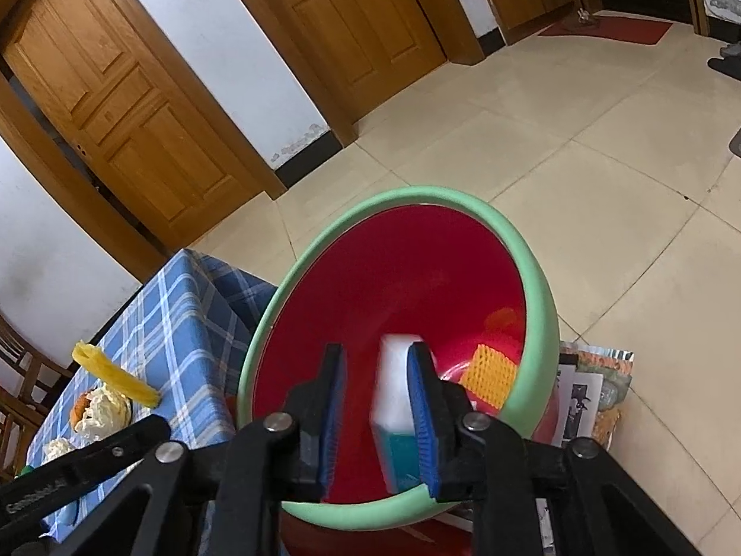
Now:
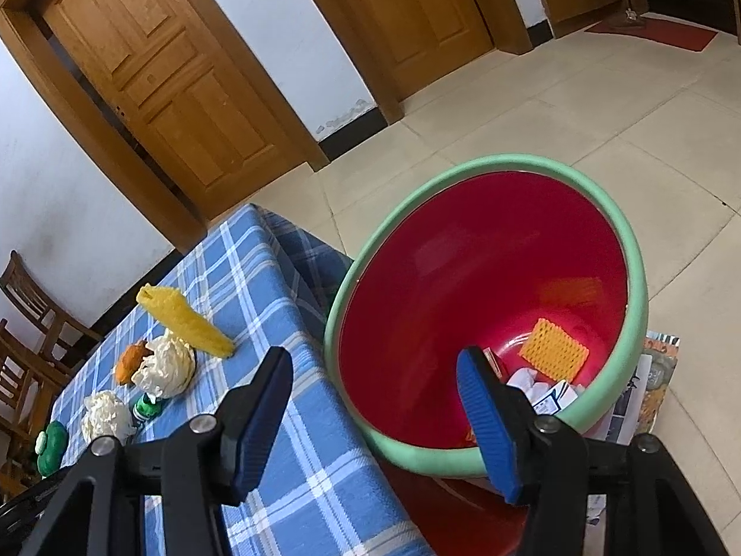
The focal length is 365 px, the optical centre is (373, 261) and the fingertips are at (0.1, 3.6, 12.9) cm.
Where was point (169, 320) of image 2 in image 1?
[99, 374]
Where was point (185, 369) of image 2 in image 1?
[121, 419]
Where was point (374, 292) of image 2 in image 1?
[291, 337]
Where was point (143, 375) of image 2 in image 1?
[83, 426]
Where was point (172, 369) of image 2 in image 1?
[107, 419]
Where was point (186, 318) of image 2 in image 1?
[110, 374]
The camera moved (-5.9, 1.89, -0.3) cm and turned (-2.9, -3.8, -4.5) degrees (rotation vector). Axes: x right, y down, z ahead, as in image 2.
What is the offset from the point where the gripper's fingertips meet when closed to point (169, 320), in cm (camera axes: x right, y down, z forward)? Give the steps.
Same point in image 1: (99, 374)
Lens distortion: too large to triangulate
Depth ≈ 24.3 cm
Right of the camera ≈ -15.4 cm
Down from the camera ≈ 4.5 cm
From the fingertips = (right, down, depth) - fingertips = (-15.4, 4.5, 24.3) - (0.1, 3.6, 12.9) = (-15.5, 0.9, 11.4) cm
Is that point where the fingertips would close? no
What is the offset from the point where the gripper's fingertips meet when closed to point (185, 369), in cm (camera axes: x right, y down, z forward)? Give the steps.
Same point in image 1: (121, 419)
Lens distortion: too large to triangulate
Depth ≈ 26.3 cm
Right of the camera ≈ -15.5 cm
Down from the camera ≈ 9.0 cm
From the fingertips = (right, down, depth) - fingertips = (-15.5, 9.0, 26.3) - (0.1, 3.6, 12.9) = (-15.6, 5.4, 13.4) cm
Is that point where the fingertips would close? no
